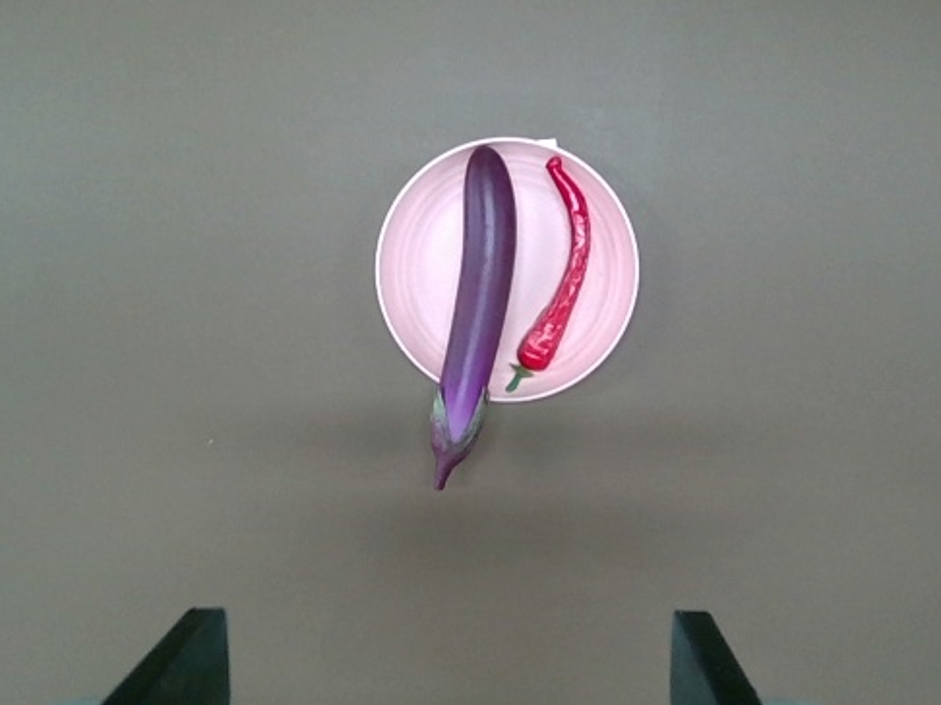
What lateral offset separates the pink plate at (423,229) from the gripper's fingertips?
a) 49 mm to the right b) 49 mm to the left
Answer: b) 49 mm to the left
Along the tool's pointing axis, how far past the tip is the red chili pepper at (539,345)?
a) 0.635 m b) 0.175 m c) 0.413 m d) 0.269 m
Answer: c) 0.413 m
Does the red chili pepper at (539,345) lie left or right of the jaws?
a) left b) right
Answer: b) right
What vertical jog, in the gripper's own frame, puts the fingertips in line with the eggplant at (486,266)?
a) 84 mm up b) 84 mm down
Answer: a) 84 mm up
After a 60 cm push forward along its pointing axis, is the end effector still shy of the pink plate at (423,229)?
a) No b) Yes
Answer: a) No
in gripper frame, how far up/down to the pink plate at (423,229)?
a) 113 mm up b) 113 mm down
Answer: a) 113 mm up
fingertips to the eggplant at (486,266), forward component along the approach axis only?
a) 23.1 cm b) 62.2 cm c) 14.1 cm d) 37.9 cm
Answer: d) 37.9 cm
